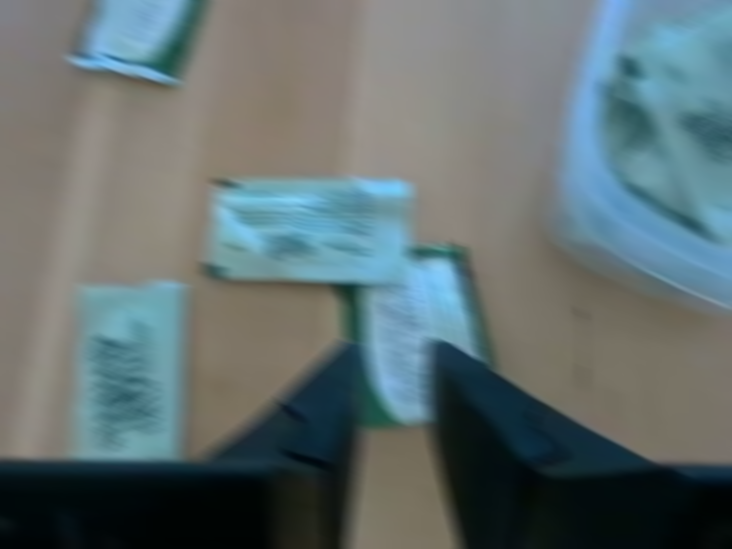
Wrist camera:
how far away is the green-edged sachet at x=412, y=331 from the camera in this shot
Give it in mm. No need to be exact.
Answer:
140 millimetres
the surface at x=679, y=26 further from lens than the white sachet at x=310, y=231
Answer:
no
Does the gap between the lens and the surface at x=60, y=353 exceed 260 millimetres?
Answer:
no
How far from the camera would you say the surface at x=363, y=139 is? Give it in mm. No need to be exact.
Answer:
156 millimetres
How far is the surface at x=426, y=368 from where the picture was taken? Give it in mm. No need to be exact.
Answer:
138 millimetres
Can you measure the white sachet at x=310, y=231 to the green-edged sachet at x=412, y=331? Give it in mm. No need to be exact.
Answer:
43 millimetres
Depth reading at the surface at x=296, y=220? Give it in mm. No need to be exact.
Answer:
149 millimetres
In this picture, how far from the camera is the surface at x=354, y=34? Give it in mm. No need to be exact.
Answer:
164 millimetres
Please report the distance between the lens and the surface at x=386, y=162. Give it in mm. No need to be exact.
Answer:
154 millimetres
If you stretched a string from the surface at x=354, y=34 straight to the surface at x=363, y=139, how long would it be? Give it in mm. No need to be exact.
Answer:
38 millimetres
